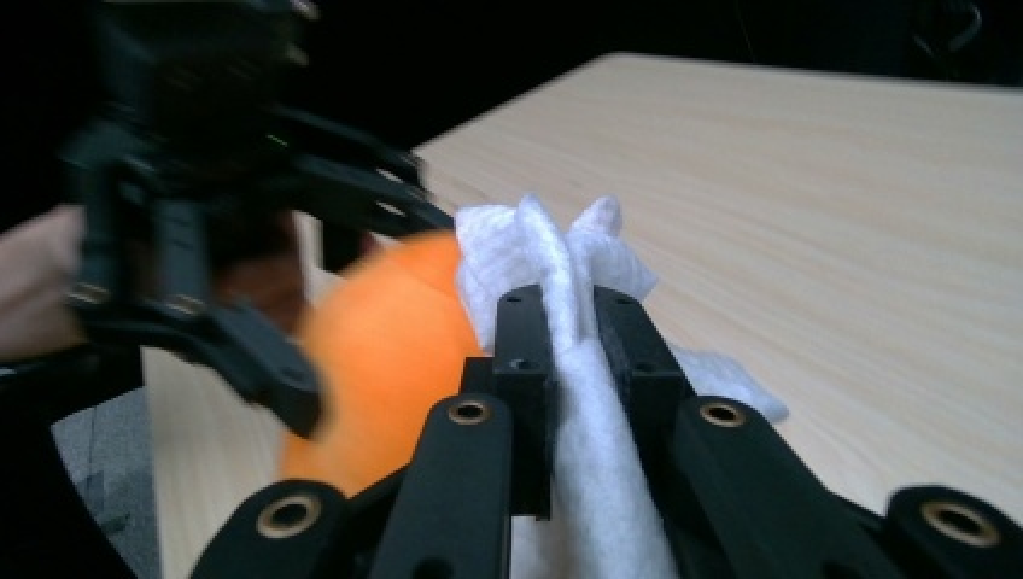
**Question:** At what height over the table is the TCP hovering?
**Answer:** To bring its tips level with the table, the hand must descend 5.1in.

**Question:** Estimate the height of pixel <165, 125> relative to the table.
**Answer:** Measured up from the table, pixel <165, 125> is at 6.7in.

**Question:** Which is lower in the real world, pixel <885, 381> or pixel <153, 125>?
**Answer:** Of pixel <885, 381> and pixel <153, 125>, pixel <885, 381> is lower.

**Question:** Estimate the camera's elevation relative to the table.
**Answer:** The camera is 8.0in above the table.

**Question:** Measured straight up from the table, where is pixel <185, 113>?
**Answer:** Pixel <185, 113> is 6.8in above the table.

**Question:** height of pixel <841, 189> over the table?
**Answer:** Pixel <841, 189> is 0.0in above the table.

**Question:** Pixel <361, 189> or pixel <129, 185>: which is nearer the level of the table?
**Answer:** The one that's lower is pixel <361, 189>.

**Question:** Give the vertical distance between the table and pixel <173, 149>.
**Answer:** Measured up from the table, pixel <173, 149> is at 6.5in.

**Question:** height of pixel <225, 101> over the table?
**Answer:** Relative to the table, the height of pixel <225, 101> is 6.7in.

